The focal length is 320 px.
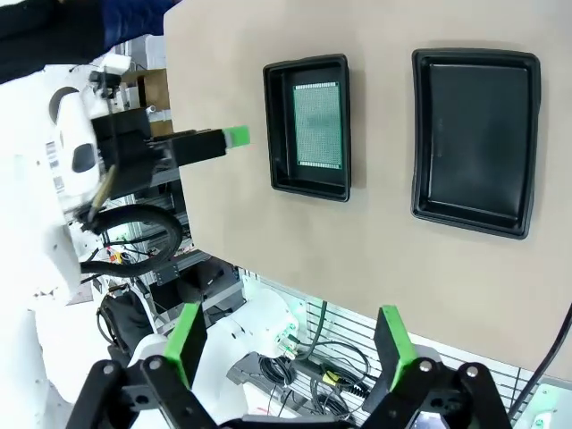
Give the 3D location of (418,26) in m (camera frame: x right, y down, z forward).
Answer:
(0.152, -0.226, 0.294)

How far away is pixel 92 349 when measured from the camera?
236.6 centimetres

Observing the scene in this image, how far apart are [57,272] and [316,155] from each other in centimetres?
36.6

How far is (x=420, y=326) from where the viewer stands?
0.423 metres

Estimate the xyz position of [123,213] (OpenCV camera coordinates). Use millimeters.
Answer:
(-165, -11, 298)

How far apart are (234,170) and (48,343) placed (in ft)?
9.315

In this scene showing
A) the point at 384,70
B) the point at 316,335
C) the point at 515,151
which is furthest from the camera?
the point at 316,335

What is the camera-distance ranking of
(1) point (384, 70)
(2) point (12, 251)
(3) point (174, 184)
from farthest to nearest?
(3) point (174, 184) > (1) point (384, 70) > (2) point (12, 251)

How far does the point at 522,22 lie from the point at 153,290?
9.179ft

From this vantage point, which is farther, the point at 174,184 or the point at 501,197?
the point at 174,184

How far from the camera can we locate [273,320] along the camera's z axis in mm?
794

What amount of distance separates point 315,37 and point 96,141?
1.034 feet

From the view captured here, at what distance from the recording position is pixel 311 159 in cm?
46.4

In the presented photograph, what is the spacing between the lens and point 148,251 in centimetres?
167.9

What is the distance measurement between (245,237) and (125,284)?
152.5cm

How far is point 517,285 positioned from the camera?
308mm

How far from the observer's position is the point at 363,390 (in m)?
0.732

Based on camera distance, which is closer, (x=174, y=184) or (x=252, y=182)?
(x=252, y=182)

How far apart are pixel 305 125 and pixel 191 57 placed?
1.057 feet

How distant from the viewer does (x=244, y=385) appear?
1.145 m

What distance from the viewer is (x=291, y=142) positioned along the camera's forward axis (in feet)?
1.565

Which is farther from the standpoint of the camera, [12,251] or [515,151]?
[515,151]

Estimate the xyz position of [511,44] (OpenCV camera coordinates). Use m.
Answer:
(0.233, -0.186, 0.232)
